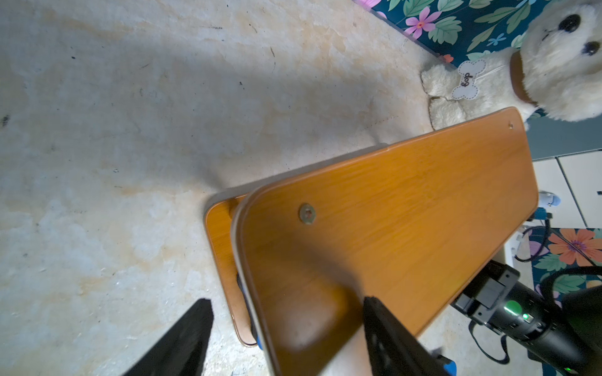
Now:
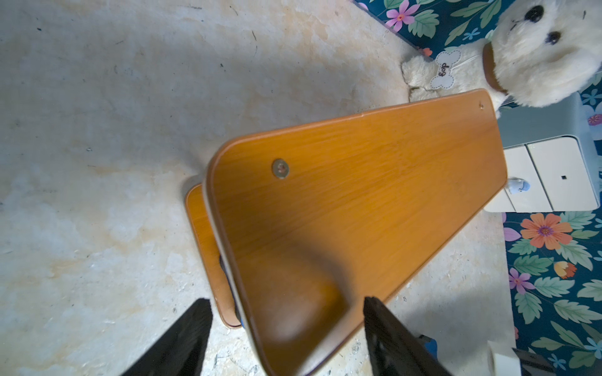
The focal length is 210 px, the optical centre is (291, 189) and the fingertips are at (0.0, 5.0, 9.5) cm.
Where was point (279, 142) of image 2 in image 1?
[306, 186]
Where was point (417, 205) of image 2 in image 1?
[443, 238]
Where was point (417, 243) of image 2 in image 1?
[443, 279]
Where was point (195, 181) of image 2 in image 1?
[213, 199]
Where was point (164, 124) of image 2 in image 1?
[185, 144]
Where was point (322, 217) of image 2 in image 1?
[347, 259]
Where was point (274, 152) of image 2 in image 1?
[301, 197]
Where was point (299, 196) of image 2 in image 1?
[325, 240]
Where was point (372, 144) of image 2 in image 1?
[397, 178]
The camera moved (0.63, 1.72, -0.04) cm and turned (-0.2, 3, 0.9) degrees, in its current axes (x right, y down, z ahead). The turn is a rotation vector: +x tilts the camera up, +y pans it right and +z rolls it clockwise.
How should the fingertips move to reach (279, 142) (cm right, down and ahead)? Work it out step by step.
Match in image 1: (306, 186)
Lens distortion: small
Corrected for the turn = (306, 186) rotated by (0.2, -3, -0.9) degrees = (295, 185)
Shift in y = 185 - 142 = 43 px
Pixels from centre = 185 - 189 = -4 px
Depth = (focal length * move down - pixels from centre * move ahead) / shift = (210 * 1.72 - (-4) * (-0.04)) / 43 = (361.2 - 0.16) / 43 = 361.04 / 43 = 8.4 cm
Right of the camera = (x - centre x) * depth / focal length = (279 - 291) * 8.4 / 210 = -0.5 cm
Down from the camera = (y - centre y) * depth / focal length = (142 - 189) * 8.4 / 210 = -1.9 cm
Offset = (right, down, depth) - fingertips = (-0.5, -1.9, 8.4) - (0.0, 5.0, 9.5) = (-0.5, -6.9, -1.1) cm
Would closing now pinch that exact spot? no
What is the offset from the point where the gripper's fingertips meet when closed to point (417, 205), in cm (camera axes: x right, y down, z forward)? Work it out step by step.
Match in image 1: (443, 238)
Lens distortion: small
Corrected for the turn = (443, 238) rotated by (0.2, -3, -0.9) degrees = (427, 233)
Shift in y = 233 - 205 = 28 px
Pixels from centre = 233 - 189 = 44 px
Depth = (focal length * move down - pixels from centre * move ahead) / shift = (210 * 1.72 - 44 * (-0.04)) / 28 = (361.2 - (-1.76)) / 28 = 362.96 / 28 = 13.0 cm
Right of the camera = (x - centre x) * depth / focal length = (417 - 291) * 13.0 / 210 = 7.8 cm
Down from the camera = (y - centre y) * depth / focal length = (205 - 189) * 13.0 / 210 = 1.0 cm
Offset = (right, down, depth) - fingertips = (7.8, 1.0, 13.0) - (0.0, 5.0, 9.5) = (7.8, -4.0, 3.5) cm
Would closing now pinch that exact spot? no
